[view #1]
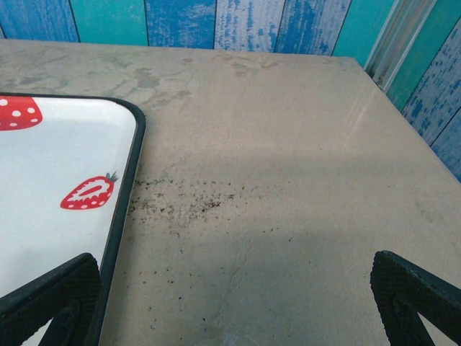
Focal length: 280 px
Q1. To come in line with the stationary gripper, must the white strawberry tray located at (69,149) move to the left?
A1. no

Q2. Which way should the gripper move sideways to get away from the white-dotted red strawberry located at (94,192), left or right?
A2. right

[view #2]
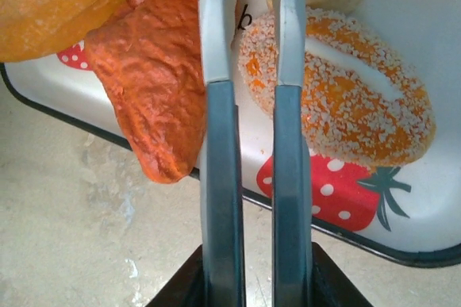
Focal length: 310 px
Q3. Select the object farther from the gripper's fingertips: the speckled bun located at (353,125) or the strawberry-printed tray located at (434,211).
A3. strawberry-printed tray

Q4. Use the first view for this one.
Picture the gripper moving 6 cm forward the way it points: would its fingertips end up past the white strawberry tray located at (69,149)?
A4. no

